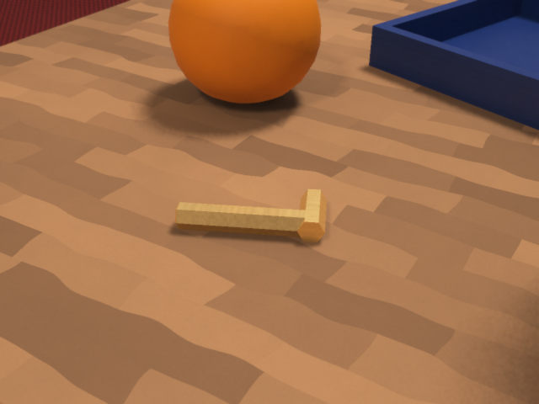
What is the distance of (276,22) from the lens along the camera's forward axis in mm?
264

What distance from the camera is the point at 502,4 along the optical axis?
1.282 feet

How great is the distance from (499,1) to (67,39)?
247 millimetres

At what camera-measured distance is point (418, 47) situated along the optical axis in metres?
0.315

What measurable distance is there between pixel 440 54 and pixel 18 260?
0.671 feet

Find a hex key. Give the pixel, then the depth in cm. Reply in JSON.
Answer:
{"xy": [258, 218], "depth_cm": 21.2}

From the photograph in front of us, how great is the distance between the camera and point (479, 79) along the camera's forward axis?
0.296m

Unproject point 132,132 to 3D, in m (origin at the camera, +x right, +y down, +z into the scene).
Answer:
(-0.056, -0.029, 0.277)

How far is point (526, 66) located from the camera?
336mm

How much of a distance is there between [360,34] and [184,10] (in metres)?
0.143

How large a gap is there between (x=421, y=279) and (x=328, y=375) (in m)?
0.049

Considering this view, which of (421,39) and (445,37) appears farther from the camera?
(445,37)

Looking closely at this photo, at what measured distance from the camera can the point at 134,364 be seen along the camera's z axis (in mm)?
168

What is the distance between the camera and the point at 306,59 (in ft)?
0.921

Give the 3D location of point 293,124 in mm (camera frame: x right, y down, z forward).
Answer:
(10, -33, 285)

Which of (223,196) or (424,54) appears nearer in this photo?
(223,196)

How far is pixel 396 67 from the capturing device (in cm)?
33.0

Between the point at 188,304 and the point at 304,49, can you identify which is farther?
the point at 304,49
